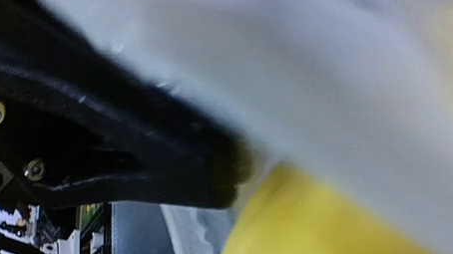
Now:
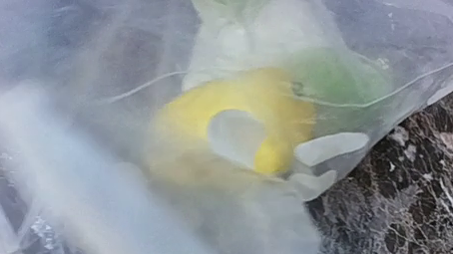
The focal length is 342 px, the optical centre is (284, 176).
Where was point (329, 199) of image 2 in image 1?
out of view
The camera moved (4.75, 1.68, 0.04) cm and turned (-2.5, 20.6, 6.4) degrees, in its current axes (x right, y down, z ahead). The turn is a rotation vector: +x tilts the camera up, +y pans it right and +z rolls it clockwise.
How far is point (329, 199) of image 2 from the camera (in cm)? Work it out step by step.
In image 1: out of view, so can't triangulate
Estimated depth ≈ 23.9 cm
